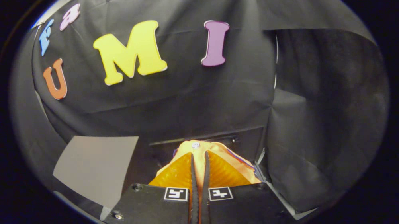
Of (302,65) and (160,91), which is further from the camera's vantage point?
(160,91)

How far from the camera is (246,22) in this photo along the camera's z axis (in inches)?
18.58

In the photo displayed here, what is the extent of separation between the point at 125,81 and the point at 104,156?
0.463 meters

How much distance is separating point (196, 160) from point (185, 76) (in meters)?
0.590

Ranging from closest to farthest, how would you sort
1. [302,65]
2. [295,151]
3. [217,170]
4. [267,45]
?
[217,170]
[302,65]
[267,45]
[295,151]

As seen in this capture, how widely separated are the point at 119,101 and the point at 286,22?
38.66 inches

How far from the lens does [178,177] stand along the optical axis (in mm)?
91

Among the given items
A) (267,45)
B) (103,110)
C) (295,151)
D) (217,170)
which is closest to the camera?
(217,170)

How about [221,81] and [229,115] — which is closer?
[221,81]

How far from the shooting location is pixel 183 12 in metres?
0.418

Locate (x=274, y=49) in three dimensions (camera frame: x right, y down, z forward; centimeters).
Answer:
(39.6, -36.9, 51.1)

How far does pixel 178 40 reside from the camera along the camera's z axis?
1.695ft

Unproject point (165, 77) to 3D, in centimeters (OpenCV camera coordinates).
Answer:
(-17.5, -20.0, 62.6)

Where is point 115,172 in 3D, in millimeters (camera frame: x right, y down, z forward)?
(-219, 190, 244)

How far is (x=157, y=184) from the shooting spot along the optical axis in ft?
0.255

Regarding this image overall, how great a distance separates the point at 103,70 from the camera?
1.665 ft

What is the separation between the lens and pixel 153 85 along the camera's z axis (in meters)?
0.638

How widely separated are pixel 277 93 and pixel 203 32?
0.560 meters

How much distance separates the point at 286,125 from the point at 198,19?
0.807 meters

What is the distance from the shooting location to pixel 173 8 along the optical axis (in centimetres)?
39.3

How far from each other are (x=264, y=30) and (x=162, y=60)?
1.842 feet

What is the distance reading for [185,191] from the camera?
0.066 meters
